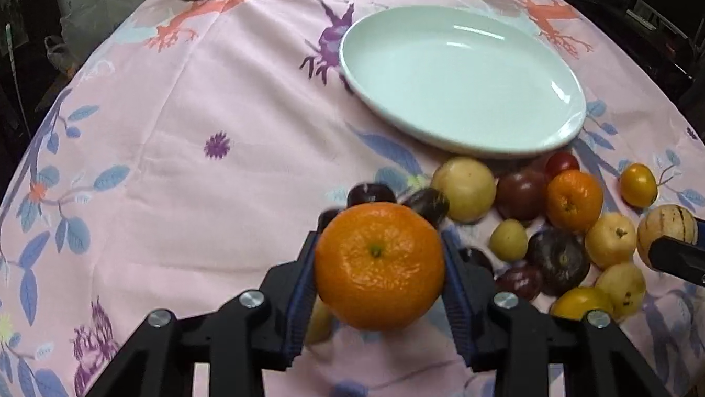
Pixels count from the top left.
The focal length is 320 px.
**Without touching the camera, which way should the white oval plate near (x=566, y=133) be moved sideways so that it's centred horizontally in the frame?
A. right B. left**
B.

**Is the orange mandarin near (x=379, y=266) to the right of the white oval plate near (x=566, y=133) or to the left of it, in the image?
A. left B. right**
A.

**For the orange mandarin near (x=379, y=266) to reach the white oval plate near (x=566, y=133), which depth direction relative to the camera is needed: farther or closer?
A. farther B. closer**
A.

